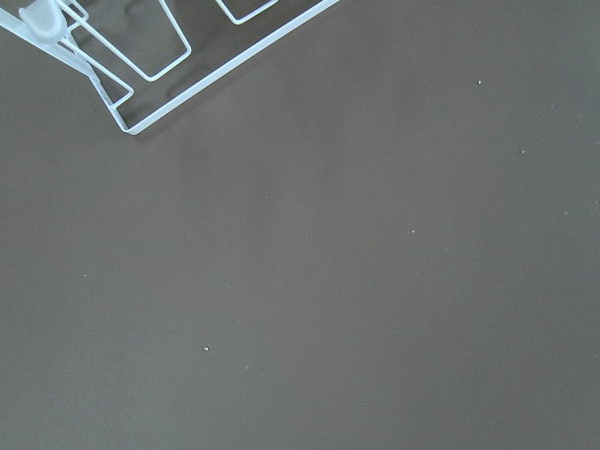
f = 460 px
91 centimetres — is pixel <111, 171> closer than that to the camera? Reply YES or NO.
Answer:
YES.
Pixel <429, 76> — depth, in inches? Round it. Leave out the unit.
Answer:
15
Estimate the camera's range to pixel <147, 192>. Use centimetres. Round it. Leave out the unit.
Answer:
39
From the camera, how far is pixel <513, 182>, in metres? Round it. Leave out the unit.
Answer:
0.37
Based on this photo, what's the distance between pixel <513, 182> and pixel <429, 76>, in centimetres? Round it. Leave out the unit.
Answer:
11
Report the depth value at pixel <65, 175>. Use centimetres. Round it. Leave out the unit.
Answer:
40
